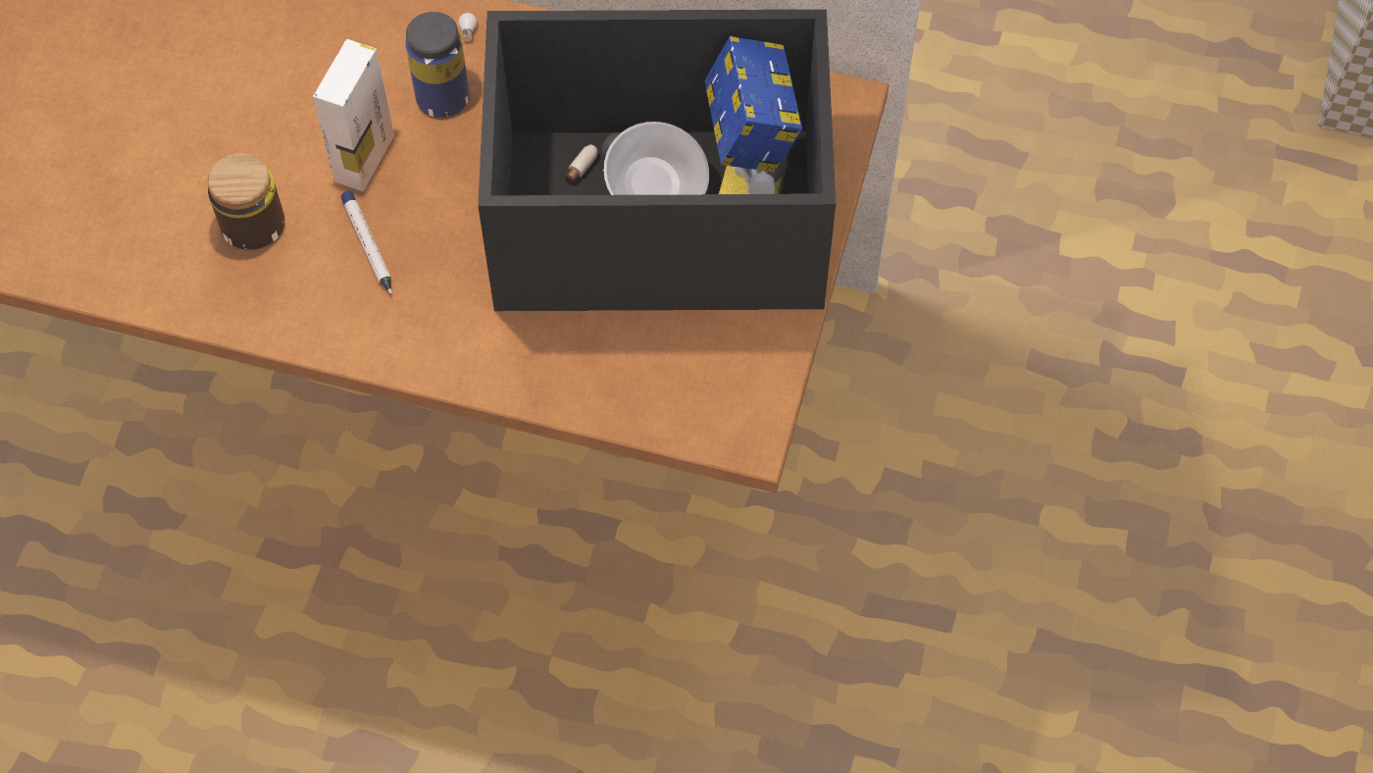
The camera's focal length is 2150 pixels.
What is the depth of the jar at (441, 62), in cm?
250.2
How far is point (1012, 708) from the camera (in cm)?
296.0
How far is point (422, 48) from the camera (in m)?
2.488
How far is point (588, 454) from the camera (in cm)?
314.6
